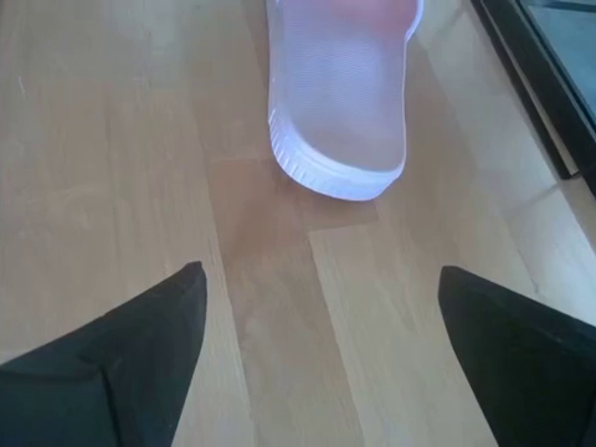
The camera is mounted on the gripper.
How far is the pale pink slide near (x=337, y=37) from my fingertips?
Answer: around 20.5 centimeters
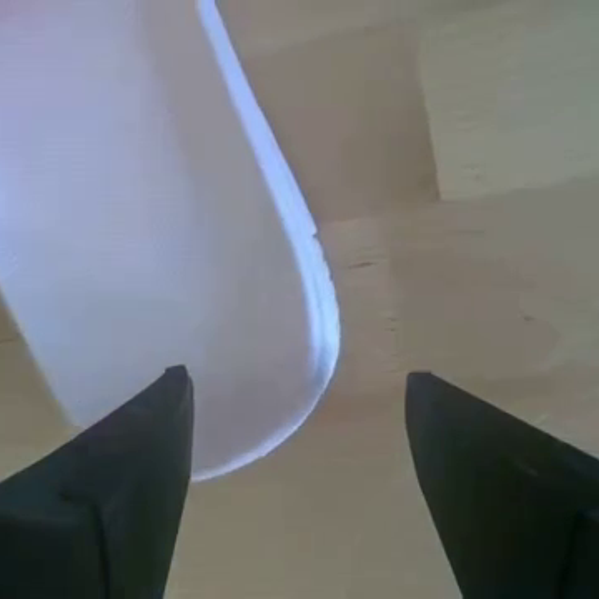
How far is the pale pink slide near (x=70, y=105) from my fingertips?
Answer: around 10.8 centimeters
